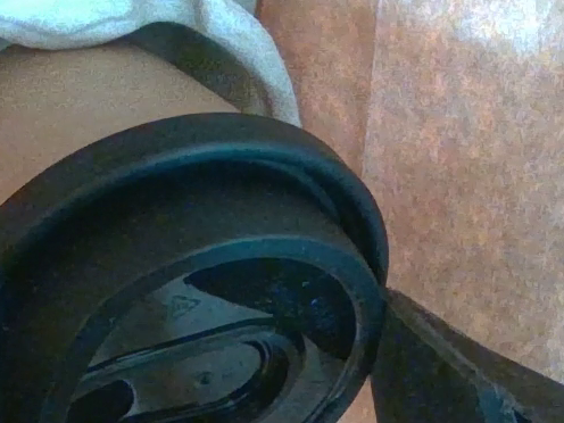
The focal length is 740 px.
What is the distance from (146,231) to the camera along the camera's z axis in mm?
111

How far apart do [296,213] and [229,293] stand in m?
0.017

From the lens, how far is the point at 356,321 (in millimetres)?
134

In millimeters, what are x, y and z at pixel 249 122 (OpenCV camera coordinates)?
(-6, -15, 125)

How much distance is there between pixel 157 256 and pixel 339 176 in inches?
1.56

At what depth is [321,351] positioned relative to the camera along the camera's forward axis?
134 millimetres

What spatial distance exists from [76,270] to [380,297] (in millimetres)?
54

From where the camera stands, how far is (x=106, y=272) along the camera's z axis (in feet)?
0.354

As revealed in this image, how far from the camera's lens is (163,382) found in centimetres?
12.6

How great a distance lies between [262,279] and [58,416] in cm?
3.9

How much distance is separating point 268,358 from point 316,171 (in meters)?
0.034

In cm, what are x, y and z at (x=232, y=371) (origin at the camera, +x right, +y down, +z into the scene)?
(-0.9, 2.9, 13.3)

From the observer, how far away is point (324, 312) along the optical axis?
13.0 centimetres

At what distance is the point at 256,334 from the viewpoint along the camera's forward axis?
0.413 ft

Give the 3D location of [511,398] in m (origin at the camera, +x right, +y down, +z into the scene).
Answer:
(0.027, 0.023, 0.094)

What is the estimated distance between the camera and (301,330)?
13.0cm

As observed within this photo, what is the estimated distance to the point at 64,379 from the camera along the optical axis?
0.107 metres
